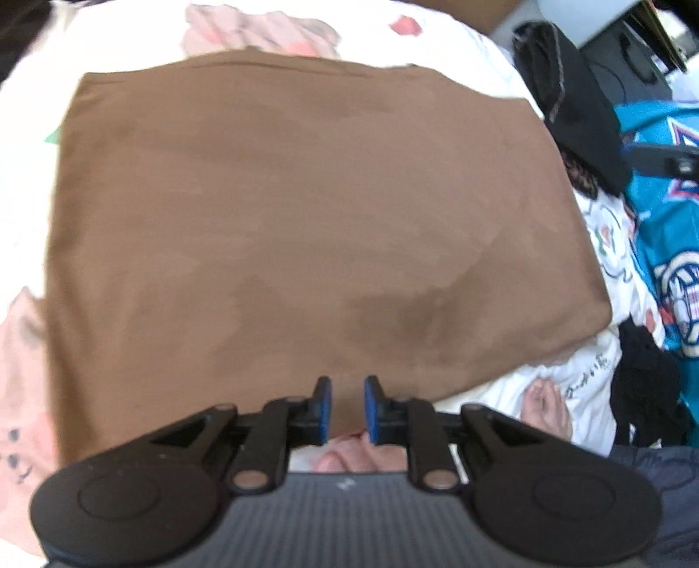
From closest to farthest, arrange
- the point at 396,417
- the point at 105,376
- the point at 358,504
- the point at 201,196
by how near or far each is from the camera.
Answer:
the point at 358,504 < the point at 396,417 < the point at 105,376 < the point at 201,196

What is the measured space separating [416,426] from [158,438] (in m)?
0.072

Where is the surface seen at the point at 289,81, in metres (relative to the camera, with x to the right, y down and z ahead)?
(-0.049, -0.206, 0.235)

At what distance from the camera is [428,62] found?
1.022 feet

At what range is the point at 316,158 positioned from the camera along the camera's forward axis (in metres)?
0.229

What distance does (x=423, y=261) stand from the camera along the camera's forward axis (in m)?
0.243

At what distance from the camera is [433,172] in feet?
0.863

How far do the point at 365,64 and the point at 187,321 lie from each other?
310 mm

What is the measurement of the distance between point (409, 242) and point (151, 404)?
214 millimetres

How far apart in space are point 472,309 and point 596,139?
42.5cm

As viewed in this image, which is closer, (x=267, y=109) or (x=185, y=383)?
(x=185, y=383)

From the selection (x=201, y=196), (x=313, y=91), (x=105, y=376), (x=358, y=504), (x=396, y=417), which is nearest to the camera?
(x=358, y=504)

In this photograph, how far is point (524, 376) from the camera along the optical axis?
0.899ft

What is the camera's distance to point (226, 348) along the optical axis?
18.9cm

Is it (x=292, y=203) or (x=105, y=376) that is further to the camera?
(x=292, y=203)

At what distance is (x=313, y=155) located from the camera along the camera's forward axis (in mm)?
229

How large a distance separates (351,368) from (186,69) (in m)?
0.294

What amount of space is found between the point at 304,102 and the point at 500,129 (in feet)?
0.770

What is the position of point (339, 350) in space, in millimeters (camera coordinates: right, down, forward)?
(-4, 26, 212)

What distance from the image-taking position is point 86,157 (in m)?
0.170

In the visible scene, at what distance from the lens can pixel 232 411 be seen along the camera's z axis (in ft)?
0.311

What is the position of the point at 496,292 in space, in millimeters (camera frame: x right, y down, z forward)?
(133, -17, 261)

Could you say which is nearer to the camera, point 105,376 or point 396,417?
point 396,417
